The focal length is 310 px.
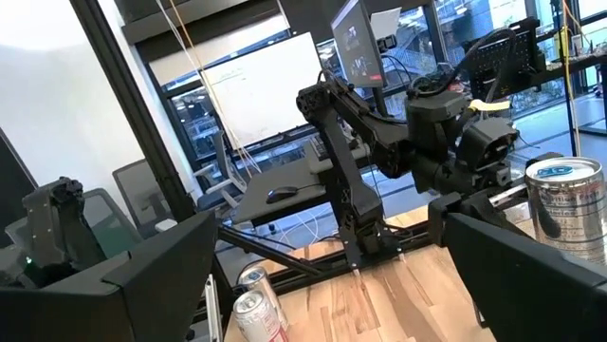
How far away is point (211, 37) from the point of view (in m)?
3.315

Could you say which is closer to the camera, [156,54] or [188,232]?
[188,232]

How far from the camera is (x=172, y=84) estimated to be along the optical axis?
3.486 m

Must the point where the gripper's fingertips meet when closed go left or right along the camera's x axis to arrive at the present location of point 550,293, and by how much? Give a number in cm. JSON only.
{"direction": "right", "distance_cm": 4.2}

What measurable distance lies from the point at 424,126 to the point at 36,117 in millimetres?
3080

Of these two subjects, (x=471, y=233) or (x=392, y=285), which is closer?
(x=471, y=233)

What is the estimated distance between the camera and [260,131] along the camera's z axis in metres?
3.364

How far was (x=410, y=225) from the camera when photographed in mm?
768

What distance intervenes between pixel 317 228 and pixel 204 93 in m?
2.018

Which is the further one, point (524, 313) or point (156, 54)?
point (156, 54)

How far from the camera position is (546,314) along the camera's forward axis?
0.068 meters

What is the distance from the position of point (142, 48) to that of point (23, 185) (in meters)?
1.977

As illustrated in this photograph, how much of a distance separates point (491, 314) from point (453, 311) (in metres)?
0.503

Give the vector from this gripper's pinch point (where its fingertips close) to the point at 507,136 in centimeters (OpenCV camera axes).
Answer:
(20.4, -5.6, 22.1)

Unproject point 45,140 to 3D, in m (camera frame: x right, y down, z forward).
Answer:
(-2.113, -0.245, 2.436)

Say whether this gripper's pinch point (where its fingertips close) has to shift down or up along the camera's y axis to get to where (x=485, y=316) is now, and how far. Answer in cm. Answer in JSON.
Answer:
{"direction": "down", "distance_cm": 2.3}

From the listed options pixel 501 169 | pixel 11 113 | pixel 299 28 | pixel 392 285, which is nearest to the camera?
pixel 501 169

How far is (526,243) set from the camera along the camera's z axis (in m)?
0.079

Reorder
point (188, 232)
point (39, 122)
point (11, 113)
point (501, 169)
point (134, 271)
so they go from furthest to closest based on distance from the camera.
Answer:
point (39, 122)
point (11, 113)
point (501, 169)
point (188, 232)
point (134, 271)

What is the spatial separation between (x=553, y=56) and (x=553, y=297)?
2.802 meters

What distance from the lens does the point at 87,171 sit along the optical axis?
274.9 centimetres

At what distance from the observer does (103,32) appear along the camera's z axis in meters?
0.564

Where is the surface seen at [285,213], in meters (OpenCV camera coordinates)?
(-0.088, 0.153, 1.116)

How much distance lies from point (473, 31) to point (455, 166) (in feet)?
12.167

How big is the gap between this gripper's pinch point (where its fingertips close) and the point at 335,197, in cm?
101.1

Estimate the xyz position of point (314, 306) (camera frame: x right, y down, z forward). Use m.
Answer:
(0.010, 0.282, 0.638)

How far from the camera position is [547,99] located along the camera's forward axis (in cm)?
327.6
